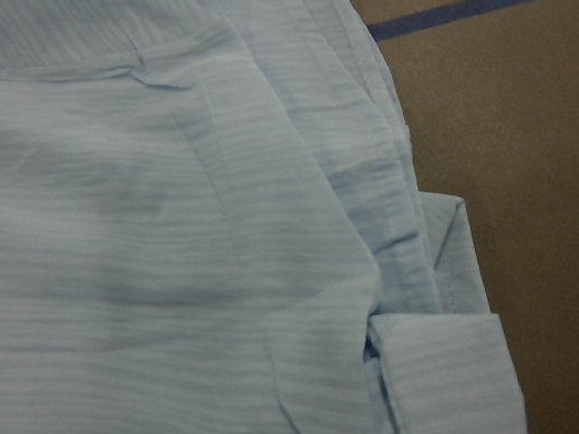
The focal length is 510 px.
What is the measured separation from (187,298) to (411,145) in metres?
0.105

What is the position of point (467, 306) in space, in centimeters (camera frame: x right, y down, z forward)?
(6.2, 3.1, 17.6)

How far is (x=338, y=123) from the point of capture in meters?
0.213

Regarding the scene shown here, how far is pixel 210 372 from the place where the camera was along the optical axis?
18.5 cm

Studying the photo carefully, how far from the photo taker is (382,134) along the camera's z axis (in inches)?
8.07

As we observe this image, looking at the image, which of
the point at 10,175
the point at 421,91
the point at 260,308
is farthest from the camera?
the point at 10,175

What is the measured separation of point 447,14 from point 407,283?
12.6 centimetres

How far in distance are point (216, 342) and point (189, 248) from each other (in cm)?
3.8

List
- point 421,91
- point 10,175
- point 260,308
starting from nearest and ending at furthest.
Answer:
point 260,308, point 421,91, point 10,175

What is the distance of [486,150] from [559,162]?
27mm

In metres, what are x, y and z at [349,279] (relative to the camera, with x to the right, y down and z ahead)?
(0.021, 0.022, 0.183)

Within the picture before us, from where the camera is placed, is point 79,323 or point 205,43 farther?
point 205,43

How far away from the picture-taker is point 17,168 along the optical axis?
234 mm

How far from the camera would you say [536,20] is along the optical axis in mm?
216

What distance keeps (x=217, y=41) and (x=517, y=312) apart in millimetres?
172

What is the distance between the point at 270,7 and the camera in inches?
9.55

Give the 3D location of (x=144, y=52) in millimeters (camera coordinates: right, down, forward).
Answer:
(-68, -77, 244)

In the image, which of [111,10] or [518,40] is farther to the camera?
[111,10]

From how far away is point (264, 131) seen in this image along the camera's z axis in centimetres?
21.3

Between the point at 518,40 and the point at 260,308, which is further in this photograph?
the point at 518,40

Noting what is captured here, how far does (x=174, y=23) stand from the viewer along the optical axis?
9.71 inches

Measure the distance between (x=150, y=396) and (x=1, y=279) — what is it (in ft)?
0.276

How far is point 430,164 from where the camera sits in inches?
7.89
